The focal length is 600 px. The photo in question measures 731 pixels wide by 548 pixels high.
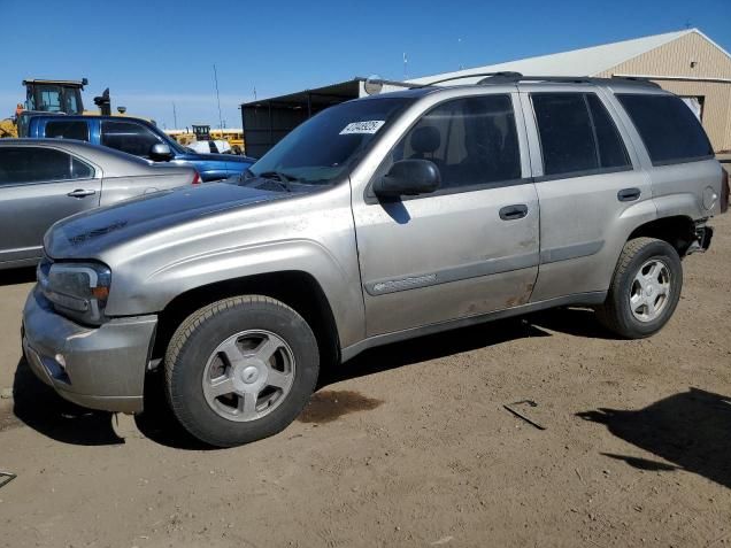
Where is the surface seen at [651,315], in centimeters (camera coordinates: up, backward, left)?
(-31, -453, -217)

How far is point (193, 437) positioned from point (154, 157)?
17.6 feet

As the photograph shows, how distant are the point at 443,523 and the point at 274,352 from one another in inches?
47.1

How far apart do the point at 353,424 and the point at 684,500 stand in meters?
1.64

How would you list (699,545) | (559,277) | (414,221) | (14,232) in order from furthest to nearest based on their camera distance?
(14,232), (559,277), (414,221), (699,545)

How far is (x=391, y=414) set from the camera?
3428 mm

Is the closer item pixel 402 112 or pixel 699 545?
pixel 699 545

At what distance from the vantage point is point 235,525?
2.48 meters

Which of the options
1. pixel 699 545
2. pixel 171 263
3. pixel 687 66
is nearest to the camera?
pixel 699 545

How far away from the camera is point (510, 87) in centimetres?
385

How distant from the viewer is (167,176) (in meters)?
6.46

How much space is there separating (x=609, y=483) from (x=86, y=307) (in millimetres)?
2523

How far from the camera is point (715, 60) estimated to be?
117 feet

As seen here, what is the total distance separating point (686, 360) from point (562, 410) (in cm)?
130

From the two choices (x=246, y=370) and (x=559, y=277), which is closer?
(x=246, y=370)

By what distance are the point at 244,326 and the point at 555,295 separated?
2160 mm

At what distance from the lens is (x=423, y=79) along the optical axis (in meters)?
37.3

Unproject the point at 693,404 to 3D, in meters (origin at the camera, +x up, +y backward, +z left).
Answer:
(-0.76, -3.45, -1.90)

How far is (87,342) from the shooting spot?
2725mm

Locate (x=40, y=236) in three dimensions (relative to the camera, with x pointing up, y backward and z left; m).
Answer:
(0.38, -5.93, 3.22)

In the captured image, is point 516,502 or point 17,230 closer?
point 516,502

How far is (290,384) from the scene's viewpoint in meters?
3.15

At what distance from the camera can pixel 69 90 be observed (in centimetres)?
1709
